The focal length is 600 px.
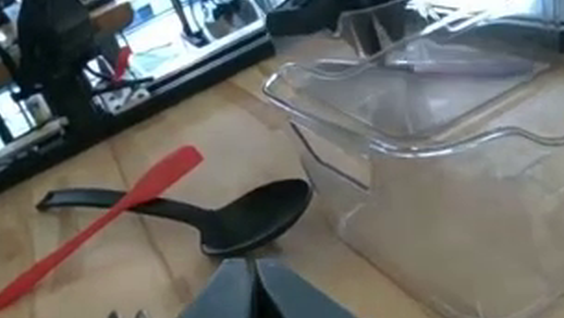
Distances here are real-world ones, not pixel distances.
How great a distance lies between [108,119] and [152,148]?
108 millimetres

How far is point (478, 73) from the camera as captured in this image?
1.701 ft

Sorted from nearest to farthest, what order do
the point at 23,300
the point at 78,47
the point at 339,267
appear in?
1. the point at 339,267
2. the point at 23,300
3. the point at 78,47

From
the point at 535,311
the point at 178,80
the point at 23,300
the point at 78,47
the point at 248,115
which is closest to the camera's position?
the point at 535,311

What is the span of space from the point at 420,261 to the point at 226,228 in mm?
138

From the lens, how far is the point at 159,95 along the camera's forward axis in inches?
28.11

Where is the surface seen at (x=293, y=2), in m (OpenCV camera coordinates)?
(0.008, -0.126, 0.498)

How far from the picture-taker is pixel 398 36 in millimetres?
539

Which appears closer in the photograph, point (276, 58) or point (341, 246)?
point (341, 246)

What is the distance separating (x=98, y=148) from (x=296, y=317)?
25.35 inches

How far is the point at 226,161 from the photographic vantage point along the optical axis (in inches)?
21.15

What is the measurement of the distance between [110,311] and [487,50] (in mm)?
384

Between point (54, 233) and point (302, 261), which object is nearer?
point (302, 261)

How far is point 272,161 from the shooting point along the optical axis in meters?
0.506

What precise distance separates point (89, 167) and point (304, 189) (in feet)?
1.054

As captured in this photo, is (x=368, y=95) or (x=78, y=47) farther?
(x=78, y=47)

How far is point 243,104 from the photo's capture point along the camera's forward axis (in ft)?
2.109

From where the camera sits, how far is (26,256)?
1.670 ft

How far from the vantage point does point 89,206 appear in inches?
20.98

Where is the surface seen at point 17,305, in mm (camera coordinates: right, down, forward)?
(-204, 113, 439)

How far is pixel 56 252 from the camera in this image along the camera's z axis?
474mm

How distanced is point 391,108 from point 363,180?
24.3cm

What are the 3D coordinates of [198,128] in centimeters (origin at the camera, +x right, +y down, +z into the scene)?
(-8.8, -3.2, 63.0)
